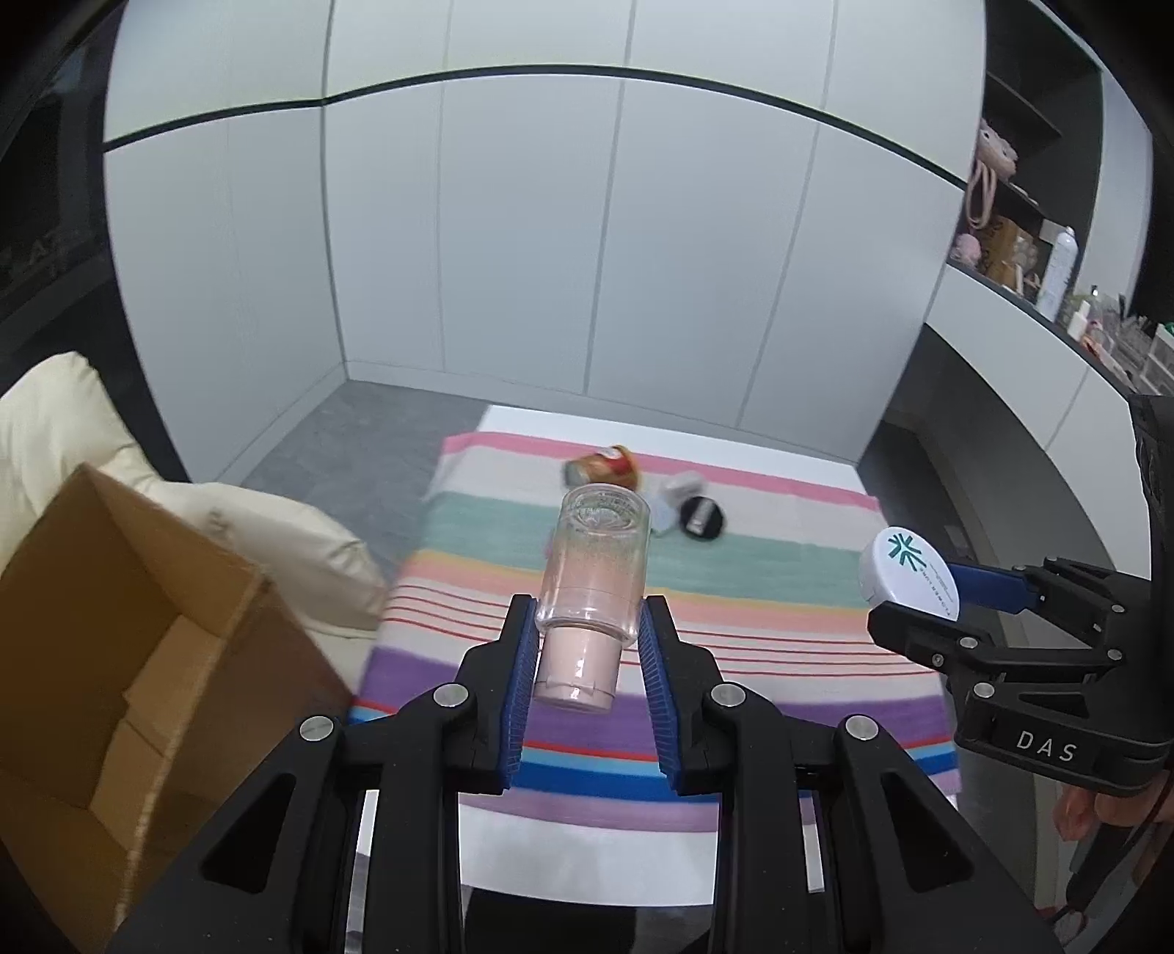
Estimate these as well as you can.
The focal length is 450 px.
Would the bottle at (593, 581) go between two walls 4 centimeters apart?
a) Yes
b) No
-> a
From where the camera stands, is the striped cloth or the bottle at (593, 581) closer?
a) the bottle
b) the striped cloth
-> a
